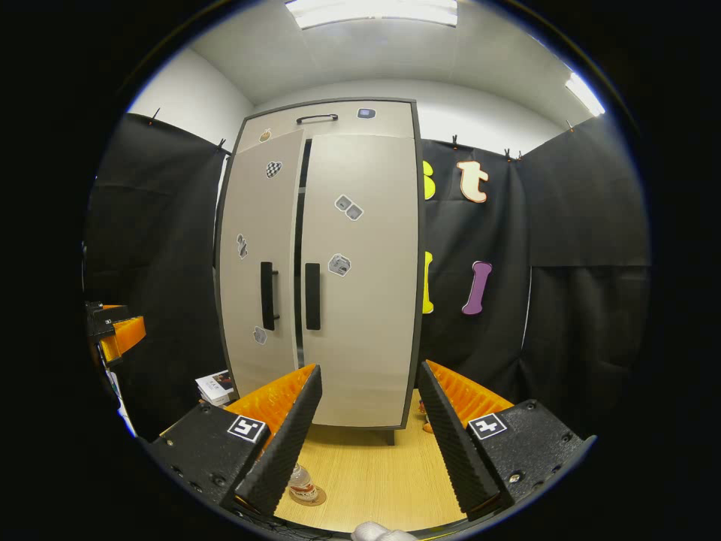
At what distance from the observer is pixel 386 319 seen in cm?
46.0

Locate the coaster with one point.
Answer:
[317, 497]

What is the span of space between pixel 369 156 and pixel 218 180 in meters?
1.027

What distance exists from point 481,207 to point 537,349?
902 millimetres

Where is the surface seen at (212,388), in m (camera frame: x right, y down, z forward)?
(-0.527, 0.453, 0.547)

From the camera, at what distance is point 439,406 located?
0.090m

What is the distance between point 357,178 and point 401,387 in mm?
546

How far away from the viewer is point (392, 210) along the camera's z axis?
45.1cm

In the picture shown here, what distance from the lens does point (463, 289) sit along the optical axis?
3.260ft

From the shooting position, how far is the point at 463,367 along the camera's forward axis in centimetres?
99.3

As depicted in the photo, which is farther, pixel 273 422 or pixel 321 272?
pixel 321 272

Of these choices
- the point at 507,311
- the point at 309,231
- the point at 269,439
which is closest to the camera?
the point at 269,439

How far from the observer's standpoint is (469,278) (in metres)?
0.993

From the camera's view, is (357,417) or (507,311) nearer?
(357,417)

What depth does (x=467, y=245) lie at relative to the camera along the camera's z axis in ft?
3.256

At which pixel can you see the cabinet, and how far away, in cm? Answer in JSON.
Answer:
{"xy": [325, 264], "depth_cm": 44.2}

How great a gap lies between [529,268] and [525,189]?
1.755 feet

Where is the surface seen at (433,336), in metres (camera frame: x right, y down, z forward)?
(0.348, 0.348, 0.998)

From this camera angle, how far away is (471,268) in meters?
0.992
